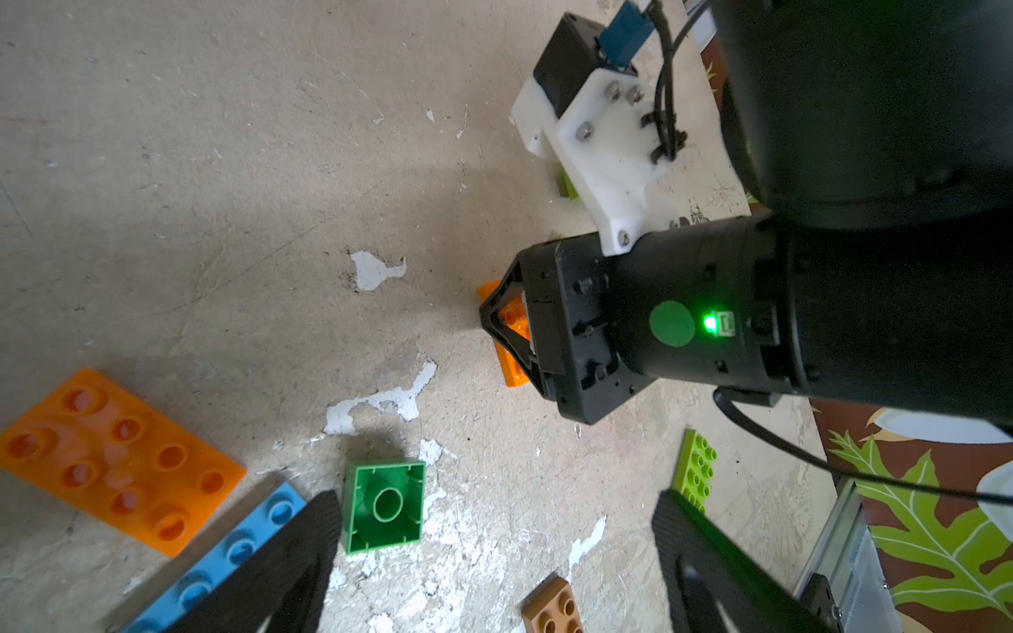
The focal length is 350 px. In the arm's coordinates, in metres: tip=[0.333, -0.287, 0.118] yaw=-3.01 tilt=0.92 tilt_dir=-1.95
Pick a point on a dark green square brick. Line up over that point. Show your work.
Dark green square brick: at (385, 503)
Spot straight below the gripper: (401, 476)
Gap right in the image ~ -0.005 m
Gap up in the image ~ -0.010 m
Image right, in the arm's axes = (cos(yaw), sin(yaw)) = (cos(-3.01), sin(-3.01)) = (-0.991, -0.131)
Image up, in the arm's axes = (-sin(yaw), cos(yaw)) = (0.131, -0.991)
Move = gap right * image right + gap up * image up = -0.005 * (-0.991, -0.131) + (-0.010) * (0.131, -0.991) = (0.004, 0.011) m
New position = tip + move = (0.333, -0.287) + (0.004, 0.011) = (0.337, -0.276) m
Distance to move = sqrt(0.004**2 + 0.011**2) = 0.012 m
Lined up to begin with (within 0.02 m)? 0.012 < 0.02, so yes
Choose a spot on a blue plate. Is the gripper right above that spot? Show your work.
Blue plate: at (229, 554)
Spot straight below the gripper: (401, 476)
Gap right in the image ~ -0.059 m
Gap up in the image ~ -0.021 m
Image right, in the arm's axes = (cos(yaw), sin(yaw)) = (cos(-3.01), sin(-3.01)) = (-0.991, -0.131)
Image up, in the arm's axes = (-sin(yaw), cos(yaw)) = (0.131, -0.991)
Move = gap right * image right + gap up * image up = -0.059 * (-0.991, -0.131) + (-0.021) * (0.131, -0.991) = (0.056, 0.029) m
New position = tip + move = (0.333, -0.287) + (0.056, 0.029) = (0.389, -0.258) m
Distance to move = sqrt(0.056**2 + 0.029**2) = 0.063 m
Lined up (within 0.02 m)? 0.063 >= 0.02, so no
